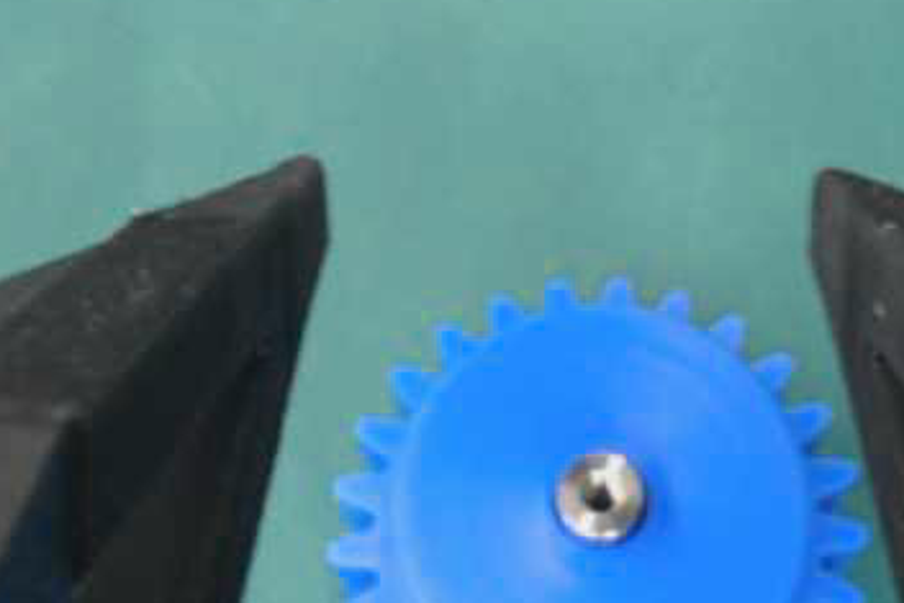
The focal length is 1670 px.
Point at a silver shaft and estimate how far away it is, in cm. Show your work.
Location: (602, 493)
Edge pixels: (556, 499), (645, 499)
Size in the image = 645 − 556 = 89 px
Actual size ≈ 1.2 cm
Distance from the camera = focal length × actual size ÷ size in the image = 1670 × 1.2 ÷ 89 = 22.5 cm
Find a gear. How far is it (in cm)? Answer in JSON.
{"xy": [484, 537], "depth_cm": 23.1}
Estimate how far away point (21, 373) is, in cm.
9.9
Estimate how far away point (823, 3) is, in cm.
32.5
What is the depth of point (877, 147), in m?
0.311
